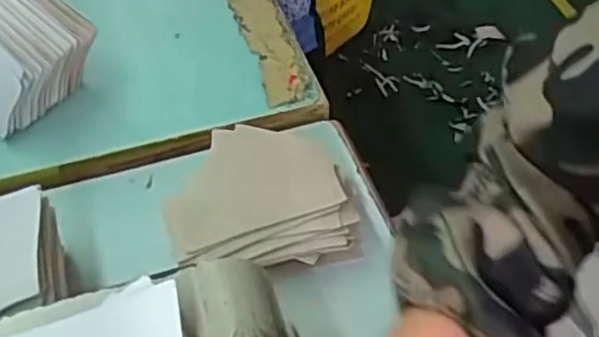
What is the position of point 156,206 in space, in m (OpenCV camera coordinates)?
(-0.131, 0.034, 0.665)

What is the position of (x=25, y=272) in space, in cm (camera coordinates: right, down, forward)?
(-18.9, 7.1, 50.9)

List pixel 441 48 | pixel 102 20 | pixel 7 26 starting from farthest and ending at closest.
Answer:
1. pixel 441 48
2. pixel 102 20
3. pixel 7 26

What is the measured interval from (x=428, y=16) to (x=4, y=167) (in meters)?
1.679

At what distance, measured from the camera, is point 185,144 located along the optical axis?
27.09 inches

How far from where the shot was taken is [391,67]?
1968 millimetres

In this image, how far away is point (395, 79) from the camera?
1.941 meters

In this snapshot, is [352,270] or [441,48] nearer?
[352,270]

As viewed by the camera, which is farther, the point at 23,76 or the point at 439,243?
the point at 23,76

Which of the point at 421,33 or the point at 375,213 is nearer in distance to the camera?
the point at 375,213

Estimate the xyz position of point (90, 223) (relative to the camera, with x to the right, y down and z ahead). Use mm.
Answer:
(-186, 48, 652)

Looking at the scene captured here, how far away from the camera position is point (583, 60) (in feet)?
1.052

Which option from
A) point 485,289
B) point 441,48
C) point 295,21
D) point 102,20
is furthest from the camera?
point 441,48

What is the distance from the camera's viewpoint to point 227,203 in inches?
22.11

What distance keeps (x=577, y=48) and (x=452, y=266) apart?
0.138 metres

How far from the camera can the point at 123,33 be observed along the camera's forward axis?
791 millimetres

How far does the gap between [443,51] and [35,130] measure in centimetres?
153.6

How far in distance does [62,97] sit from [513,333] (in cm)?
55.7

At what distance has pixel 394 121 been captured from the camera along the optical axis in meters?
1.784

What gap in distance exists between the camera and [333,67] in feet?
6.180

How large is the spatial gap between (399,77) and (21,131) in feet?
4.548

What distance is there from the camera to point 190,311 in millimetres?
411

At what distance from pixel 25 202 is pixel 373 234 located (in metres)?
0.281
